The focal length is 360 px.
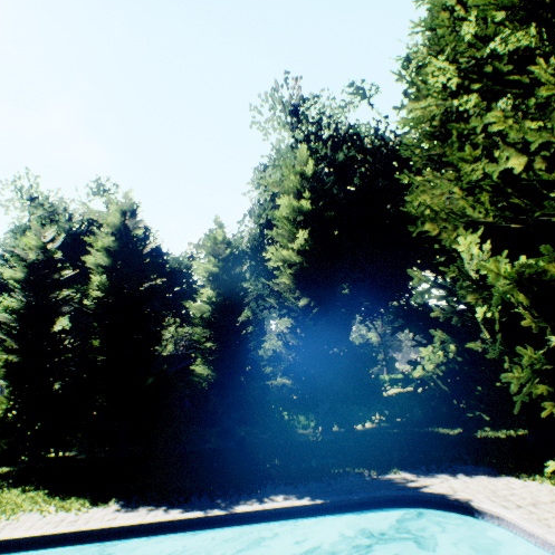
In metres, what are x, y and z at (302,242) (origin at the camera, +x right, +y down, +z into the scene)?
(1.31, -1.83, 19.85)

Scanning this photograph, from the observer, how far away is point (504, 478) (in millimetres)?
11008

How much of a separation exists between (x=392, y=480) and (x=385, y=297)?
2030 cm

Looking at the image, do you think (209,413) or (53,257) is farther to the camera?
(53,257)

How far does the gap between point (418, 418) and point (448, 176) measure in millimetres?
15119

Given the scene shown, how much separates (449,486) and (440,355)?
5011 millimetres

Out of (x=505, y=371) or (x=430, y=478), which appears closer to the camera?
(x=430, y=478)

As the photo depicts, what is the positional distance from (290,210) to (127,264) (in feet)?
30.7

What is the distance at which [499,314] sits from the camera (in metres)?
12.4

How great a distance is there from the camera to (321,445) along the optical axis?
1731cm

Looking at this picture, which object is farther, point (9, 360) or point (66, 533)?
point (9, 360)

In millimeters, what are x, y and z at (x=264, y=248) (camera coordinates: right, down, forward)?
(-1139, -2255, 29235)

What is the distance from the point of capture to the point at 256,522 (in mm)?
9515

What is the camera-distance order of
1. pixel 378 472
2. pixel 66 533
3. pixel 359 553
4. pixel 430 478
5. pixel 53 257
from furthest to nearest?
pixel 53 257 > pixel 378 472 > pixel 430 478 > pixel 359 553 > pixel 66 533

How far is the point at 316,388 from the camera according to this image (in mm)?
17050

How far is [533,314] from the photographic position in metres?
11.7

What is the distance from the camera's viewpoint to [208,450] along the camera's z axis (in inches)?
684

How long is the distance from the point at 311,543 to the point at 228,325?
33.8ft

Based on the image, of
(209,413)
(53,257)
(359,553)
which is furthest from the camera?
(53,257)

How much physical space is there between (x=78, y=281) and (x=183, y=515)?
1258 inches

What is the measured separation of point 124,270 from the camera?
62.7ft

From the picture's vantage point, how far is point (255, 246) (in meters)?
30.4

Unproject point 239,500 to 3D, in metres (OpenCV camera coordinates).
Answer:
(-1.17, 6.83, 10.36)
